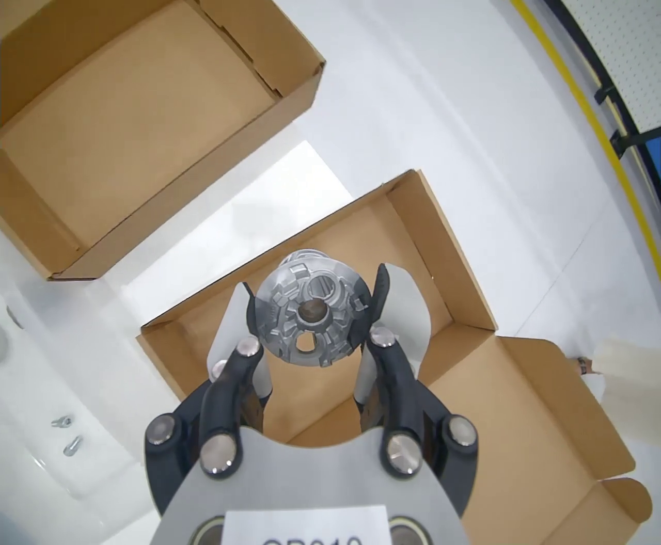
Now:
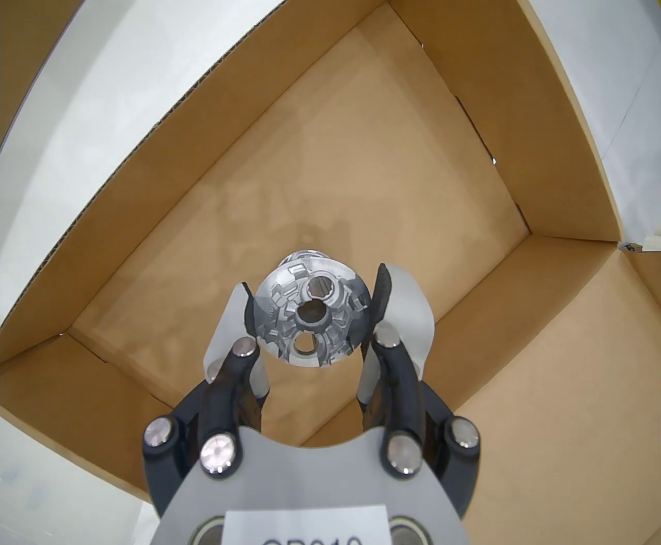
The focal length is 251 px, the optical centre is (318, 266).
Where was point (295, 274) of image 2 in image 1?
moved
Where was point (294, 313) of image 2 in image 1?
moved
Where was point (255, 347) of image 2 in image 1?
on the gripper
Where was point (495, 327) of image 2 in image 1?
[424, 372]
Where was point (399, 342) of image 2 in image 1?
on the gripper
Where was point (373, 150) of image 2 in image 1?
[366, 259]
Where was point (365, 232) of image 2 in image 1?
hidden
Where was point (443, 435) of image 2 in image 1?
on the gripper
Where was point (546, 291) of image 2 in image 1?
[455, 354]
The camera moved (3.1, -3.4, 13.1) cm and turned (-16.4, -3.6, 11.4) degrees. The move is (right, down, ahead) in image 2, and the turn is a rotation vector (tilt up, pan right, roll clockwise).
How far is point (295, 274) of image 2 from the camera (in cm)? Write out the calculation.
Same point in image 1: it moved, so can't triangulate
Estimated depth ≈ 11.3 cm
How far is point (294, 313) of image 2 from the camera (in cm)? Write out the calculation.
Same point in image 1: it moved, so can't triangulate
Estimated depth ≈ 11.4 cm
